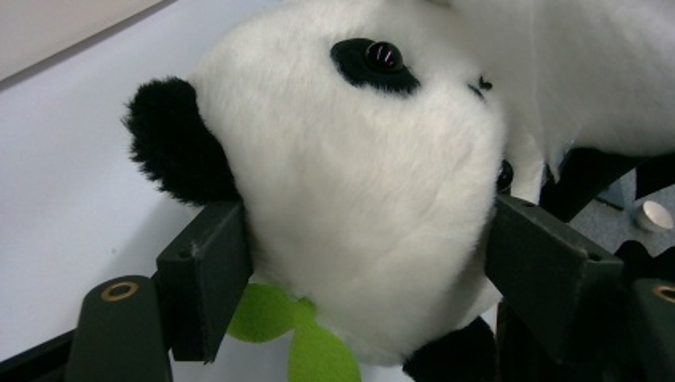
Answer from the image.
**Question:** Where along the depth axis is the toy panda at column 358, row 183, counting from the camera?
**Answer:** 7.5 cm

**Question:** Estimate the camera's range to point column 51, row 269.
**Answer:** 16.9 cm

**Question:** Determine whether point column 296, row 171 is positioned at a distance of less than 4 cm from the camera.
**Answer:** no

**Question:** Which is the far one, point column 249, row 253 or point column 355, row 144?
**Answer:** point column 249, row 253

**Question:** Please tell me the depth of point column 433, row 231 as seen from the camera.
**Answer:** 8.1 cm

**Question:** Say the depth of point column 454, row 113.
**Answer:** 8.3 cm

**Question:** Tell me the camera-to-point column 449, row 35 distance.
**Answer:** 9.5 cm

